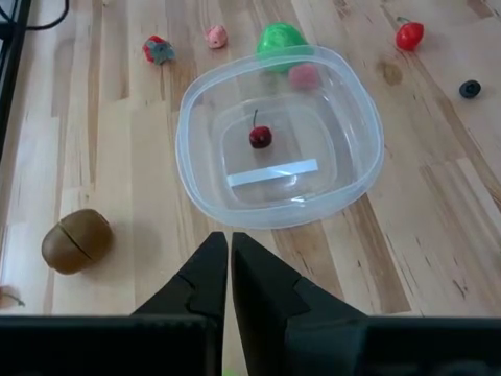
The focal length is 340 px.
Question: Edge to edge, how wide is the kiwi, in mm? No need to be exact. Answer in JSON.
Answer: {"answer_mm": 63}

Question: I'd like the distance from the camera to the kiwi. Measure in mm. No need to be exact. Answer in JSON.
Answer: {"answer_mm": 299}

